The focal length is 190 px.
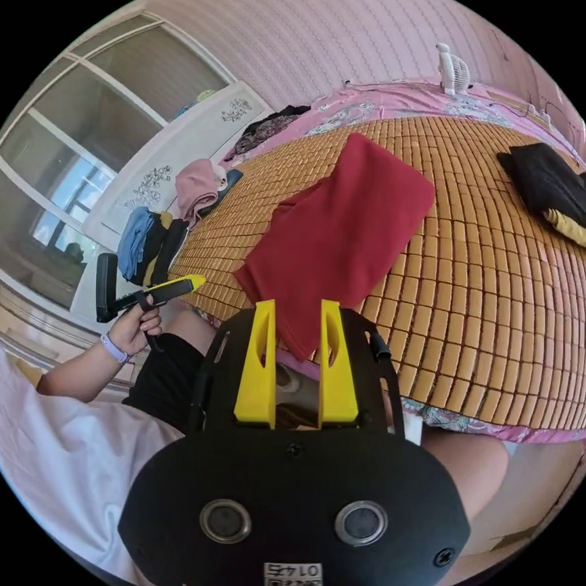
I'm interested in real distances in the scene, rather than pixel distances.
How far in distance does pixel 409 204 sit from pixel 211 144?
1512mm

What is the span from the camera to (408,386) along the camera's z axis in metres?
0.18

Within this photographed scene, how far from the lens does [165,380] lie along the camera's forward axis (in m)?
0.30

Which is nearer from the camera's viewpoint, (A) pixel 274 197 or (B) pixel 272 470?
(B) pixel 272 470

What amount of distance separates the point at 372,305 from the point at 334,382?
20.5 centimetres

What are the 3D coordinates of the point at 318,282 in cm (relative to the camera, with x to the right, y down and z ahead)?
(3.6, -1.5, 26.8)

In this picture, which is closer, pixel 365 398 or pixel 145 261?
pixel 365 398

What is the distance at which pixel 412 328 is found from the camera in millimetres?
209

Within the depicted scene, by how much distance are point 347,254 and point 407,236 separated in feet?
0.31

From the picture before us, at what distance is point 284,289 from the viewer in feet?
0.97

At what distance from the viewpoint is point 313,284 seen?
27.2 cm

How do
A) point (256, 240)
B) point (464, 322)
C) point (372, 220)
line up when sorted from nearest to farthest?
point (464, 322) < point (372, 220) < point (256, 240)

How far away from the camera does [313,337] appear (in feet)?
0.83

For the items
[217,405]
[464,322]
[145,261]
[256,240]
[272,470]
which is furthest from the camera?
[145,261]

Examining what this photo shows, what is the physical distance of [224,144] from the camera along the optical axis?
115.3 cm

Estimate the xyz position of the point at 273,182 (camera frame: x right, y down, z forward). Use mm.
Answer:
(-66, -369, 575)

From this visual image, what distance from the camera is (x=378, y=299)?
0.25 m

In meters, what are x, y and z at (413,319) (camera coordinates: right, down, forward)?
(0.155, 0.032, 0.213)

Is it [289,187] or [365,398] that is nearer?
[365,398]

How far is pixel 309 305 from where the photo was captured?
26.6 centimetres

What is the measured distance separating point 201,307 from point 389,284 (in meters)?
0.44

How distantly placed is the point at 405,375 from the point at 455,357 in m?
0.07

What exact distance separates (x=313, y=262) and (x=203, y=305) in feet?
1.07
